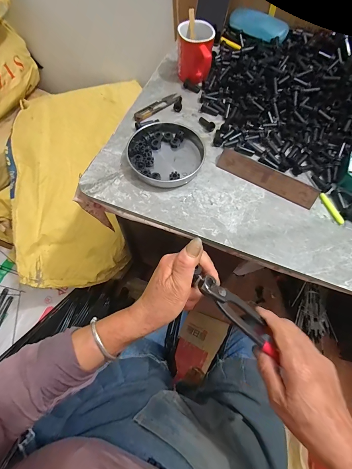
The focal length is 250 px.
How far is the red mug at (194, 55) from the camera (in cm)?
51.9
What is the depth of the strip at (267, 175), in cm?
43.6
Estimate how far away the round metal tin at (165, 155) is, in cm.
45.9
